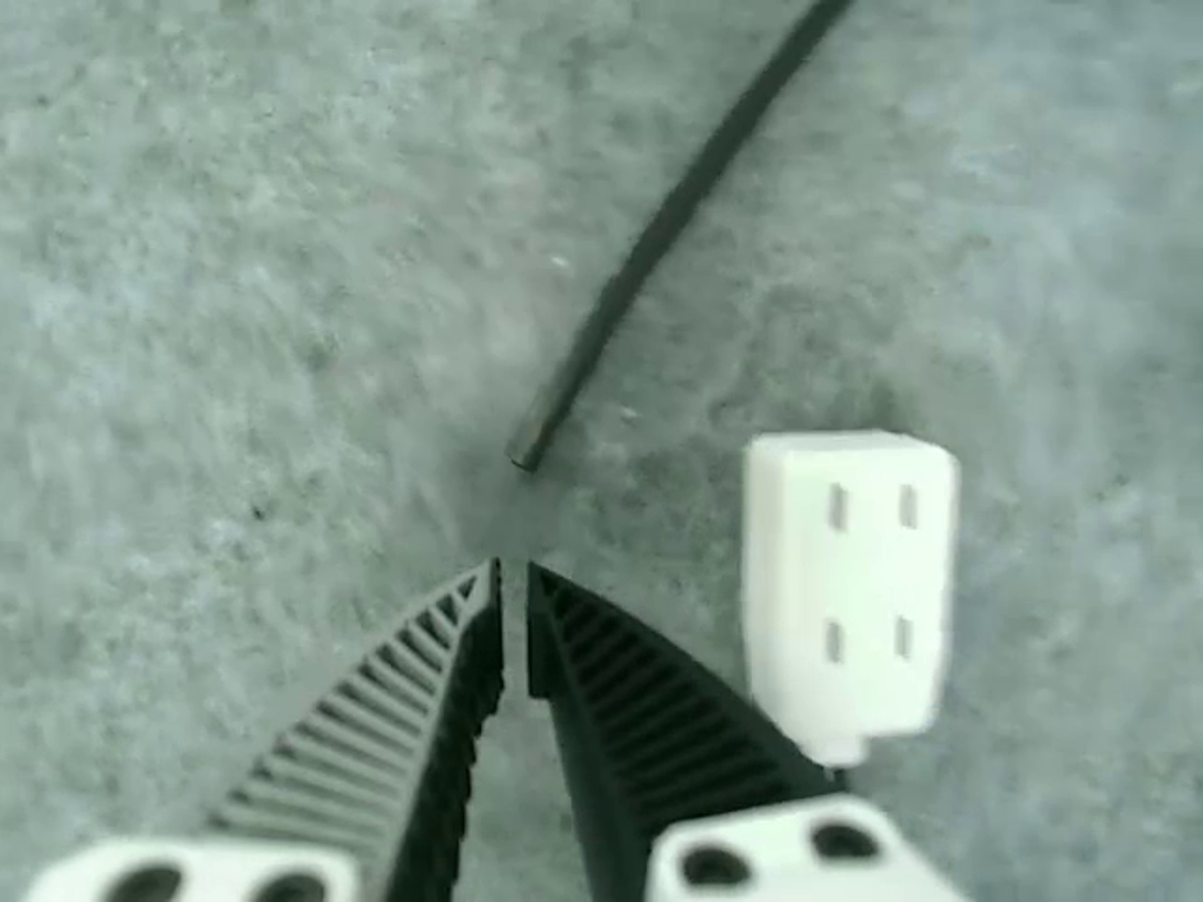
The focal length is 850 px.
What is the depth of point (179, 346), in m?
0.14
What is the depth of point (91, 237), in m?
0.14
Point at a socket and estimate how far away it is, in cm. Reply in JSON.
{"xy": [848, 583], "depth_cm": 13.4}
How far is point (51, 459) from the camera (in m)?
0.14
